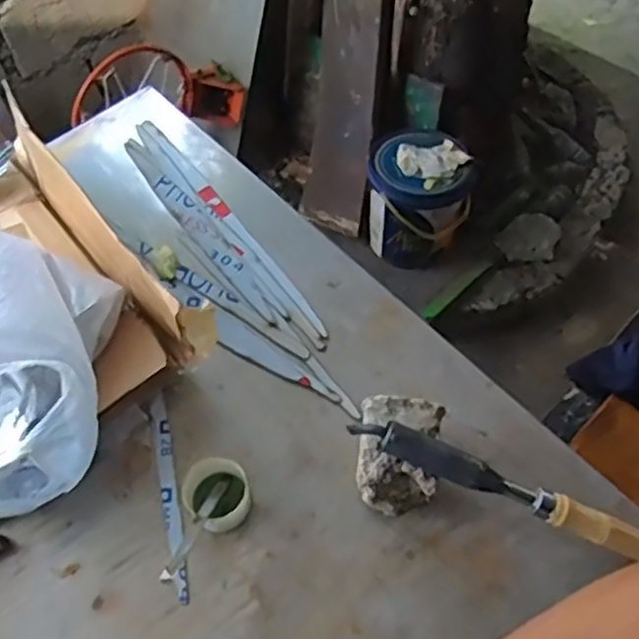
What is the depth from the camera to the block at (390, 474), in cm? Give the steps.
Edge pixels: (395, 395), (395, 516)
Physical size parallel to the image plane: about 12.7 cm
Size in pixels = 516 - 395 = 121 px
Focal length: about 690 px
Depth = focal length * physical size / size in pixels = 690 * 12.7 / 121 = 72.4 cm
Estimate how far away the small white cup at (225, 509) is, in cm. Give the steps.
Edge pixels: (216, 457), (216, 533)
Physical size parallel to the image plane: about 8.1 cm
Size in pixels = 533 - 457 = 76 px
Depth = focal length * physical size / size in pixels = 690 * 8.1 / 76 = 73.5 cm
